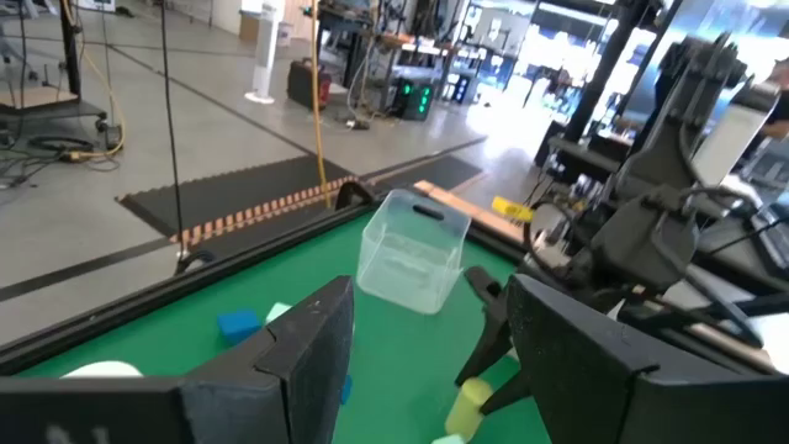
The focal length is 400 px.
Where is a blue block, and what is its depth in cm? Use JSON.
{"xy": [239, 324], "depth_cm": 41.9}
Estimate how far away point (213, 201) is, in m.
2.217
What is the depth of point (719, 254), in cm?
89.6
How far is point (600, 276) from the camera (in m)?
0.340
